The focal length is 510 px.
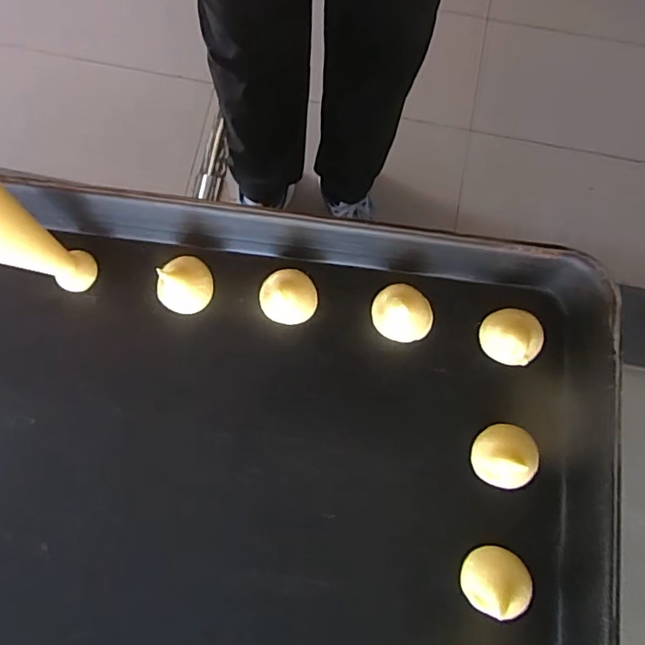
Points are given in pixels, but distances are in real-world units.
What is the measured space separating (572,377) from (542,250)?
6.7 cm

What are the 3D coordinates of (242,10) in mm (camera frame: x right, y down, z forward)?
(-96, -375, 619)

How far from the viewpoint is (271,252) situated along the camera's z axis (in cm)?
27.9

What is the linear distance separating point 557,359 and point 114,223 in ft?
0.801

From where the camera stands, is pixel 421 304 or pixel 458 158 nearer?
pixel 421 304

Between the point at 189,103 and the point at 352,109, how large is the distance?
19.11 inches

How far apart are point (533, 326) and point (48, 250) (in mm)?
239

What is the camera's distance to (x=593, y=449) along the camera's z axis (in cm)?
24.1

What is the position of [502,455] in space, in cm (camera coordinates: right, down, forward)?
(8.5, 6.3, 24.2)

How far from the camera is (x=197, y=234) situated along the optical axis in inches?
10.76

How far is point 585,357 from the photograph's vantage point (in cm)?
25.5

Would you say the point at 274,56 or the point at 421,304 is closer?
the point at 421,304

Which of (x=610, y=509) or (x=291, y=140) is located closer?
(x=610, y=509)

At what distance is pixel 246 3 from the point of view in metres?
0.615

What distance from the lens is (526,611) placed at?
9.39 inches

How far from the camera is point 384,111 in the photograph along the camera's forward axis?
0.862m

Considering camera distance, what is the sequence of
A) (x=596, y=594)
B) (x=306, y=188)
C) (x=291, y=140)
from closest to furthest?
(x=596, y=594) < (x=291, y=140) < (x=306, y=188)

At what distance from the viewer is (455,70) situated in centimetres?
122.2

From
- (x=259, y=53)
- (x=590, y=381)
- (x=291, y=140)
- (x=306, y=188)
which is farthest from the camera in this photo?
(x=306, y=188)

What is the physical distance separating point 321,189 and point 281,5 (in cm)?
49.5

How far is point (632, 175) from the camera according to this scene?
4.350 ft

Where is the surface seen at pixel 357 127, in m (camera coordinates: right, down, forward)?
(0.063, -0.345, 0.911)

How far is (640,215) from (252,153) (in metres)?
0.997
